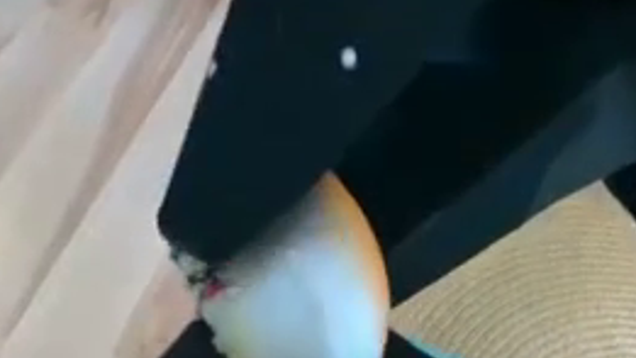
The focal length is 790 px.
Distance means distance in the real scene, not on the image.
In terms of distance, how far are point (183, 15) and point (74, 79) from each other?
8.5 centimetres

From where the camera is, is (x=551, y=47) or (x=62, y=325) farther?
(x=62, y=325)

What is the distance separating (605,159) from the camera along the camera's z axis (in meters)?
0.113

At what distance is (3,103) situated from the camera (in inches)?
15.99

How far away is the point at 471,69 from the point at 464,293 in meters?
0.317

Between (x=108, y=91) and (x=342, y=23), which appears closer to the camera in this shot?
(x=342, y=23)

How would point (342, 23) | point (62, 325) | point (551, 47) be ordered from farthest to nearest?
point (62, 325), point (551, 47), point (342, 23)

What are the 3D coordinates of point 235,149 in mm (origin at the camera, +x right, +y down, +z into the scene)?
(-9, -3, 86)

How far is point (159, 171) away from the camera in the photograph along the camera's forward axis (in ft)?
1.338

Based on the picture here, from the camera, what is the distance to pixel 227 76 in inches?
3.47

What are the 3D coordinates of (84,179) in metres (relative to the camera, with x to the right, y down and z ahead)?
(-0.119, 0.000, 0.393)

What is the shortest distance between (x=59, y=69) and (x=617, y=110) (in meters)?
0.372

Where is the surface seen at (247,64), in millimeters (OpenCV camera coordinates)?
(-8, -12, 87)

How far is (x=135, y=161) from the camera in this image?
407mm

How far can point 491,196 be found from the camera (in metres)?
0.105

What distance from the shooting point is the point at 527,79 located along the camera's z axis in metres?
0.106

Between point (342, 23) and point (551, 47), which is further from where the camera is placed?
point (551, 47)

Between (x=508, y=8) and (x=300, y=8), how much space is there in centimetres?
3.7

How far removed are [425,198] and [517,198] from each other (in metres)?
0.014

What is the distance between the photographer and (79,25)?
451 mm

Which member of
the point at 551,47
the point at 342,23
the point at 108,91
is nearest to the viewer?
the point at 342,23

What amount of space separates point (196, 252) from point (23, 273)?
29.6cm

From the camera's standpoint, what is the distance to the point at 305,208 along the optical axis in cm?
9.0
